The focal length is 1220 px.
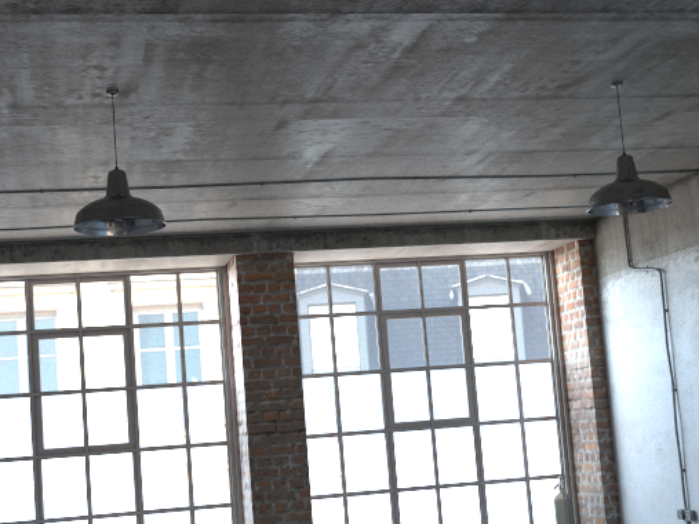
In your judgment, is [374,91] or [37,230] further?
[37,230]

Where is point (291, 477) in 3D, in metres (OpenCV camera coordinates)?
(-0.54, 2.00, 11.28)

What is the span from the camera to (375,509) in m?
12.2

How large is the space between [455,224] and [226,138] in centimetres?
443

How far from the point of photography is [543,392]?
41.8 feet

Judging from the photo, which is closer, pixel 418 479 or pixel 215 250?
pixel 215 250

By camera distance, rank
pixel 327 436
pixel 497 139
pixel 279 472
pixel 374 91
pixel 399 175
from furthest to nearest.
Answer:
1. pixel 327 436
2. pixel 279 472
3. pixel 399 175
4. pixel 497 139
5. pixel 374 91

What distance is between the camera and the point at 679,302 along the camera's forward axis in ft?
34.7

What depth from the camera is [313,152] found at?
8447 millimetres

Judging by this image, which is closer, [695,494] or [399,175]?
[399,175]

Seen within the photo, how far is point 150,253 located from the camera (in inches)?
442

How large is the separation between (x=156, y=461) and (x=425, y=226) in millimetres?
3457

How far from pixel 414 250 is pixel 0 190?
4.51m

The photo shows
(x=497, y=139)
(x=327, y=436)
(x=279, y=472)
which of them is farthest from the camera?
(x=327, y=436)

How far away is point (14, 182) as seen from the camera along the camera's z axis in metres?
8.65

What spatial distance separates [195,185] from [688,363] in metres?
4.49

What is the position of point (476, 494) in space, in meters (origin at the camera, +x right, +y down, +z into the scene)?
(1.29, 2.37, 12.44)

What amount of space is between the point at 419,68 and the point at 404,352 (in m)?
6.15

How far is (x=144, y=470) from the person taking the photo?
11772 mm

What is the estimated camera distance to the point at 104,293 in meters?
12.0

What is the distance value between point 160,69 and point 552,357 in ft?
24.4

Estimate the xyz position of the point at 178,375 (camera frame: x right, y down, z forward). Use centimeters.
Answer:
(-168, 112, 1198)

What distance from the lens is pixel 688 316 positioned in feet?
34.2
